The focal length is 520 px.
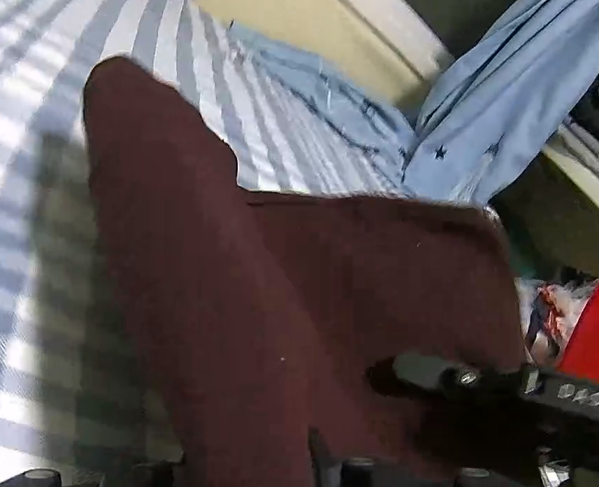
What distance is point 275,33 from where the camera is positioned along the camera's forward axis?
4.069 ft

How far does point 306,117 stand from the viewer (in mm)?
965

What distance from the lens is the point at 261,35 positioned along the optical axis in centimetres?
118.9

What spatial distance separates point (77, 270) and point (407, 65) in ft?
4.278

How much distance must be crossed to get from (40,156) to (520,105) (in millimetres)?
1197

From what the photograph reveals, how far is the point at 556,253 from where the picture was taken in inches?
50.49

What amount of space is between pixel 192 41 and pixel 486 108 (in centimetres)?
75.1

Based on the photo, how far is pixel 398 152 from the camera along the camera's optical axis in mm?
1219

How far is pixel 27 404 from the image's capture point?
170 millimetres

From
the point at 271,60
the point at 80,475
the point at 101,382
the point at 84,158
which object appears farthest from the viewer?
the point at 271,60

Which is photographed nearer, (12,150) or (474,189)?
(12,150)

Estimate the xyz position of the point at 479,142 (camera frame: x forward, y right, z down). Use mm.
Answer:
(1217, 446, -259)

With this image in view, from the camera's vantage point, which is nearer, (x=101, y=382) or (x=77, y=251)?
(x=101, y=382)

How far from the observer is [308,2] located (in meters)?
1.214

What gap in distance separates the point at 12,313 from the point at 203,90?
0.480m

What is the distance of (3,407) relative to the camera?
16.1cm

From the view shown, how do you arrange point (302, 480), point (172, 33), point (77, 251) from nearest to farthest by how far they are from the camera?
point (302, 480), point (77, 251), point (172, 33)

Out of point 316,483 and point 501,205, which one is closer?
point 316,483

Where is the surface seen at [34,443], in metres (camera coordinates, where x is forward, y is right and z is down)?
(0.161, -0.096, 0.071)

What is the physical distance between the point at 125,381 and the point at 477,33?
151.6 cm

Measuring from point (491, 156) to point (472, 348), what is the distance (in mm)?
1067

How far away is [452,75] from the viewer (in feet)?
4.115

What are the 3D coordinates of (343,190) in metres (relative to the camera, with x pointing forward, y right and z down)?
(0.758, 0.065, -0.078)
